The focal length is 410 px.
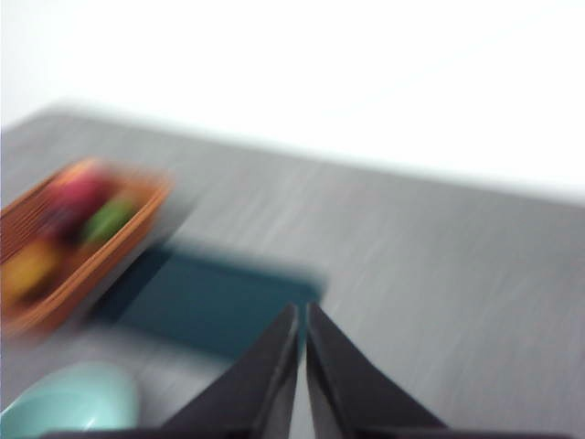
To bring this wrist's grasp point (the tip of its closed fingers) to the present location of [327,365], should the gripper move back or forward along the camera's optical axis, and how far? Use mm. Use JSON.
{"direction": "back", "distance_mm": 37}

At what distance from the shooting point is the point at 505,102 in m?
0.712

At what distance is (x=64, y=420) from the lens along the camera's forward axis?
0.395m

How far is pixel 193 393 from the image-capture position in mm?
435

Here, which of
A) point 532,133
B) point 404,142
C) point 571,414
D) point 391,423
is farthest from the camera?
point 404,142

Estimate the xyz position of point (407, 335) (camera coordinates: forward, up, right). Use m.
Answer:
(0.506, -0.143, 0.131)

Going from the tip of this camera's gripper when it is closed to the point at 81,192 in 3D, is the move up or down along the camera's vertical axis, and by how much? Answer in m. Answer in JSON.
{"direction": "up", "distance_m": 0.067}

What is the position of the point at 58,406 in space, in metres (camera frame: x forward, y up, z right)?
(0.391, -0.179, -0.229)

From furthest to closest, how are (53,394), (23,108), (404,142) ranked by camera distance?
(23,108)
(404,142)
(53,394)

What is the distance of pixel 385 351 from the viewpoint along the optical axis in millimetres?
486

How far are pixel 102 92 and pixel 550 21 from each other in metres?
0.896

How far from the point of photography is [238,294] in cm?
54.3

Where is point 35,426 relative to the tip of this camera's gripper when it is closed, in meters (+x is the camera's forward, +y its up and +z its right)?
(0.251, -0.161, -0.243)

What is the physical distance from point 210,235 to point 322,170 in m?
0.275

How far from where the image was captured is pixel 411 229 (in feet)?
2.214

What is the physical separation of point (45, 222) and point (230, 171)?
32.9 cm

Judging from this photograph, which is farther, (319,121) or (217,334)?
(319,121)

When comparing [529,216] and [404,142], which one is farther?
[404,142]

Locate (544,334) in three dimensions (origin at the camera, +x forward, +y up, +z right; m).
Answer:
(0.514, -0.144, 0.303)

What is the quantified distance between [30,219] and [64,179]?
7.3 centimetres

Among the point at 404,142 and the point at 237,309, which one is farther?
the point at 404,142

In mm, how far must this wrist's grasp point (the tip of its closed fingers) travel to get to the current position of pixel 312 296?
428

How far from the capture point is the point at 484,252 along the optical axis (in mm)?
635

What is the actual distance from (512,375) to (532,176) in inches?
17.82

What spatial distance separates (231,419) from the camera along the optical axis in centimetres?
6.9

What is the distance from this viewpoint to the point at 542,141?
28.74 inches

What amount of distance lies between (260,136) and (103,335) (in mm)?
544
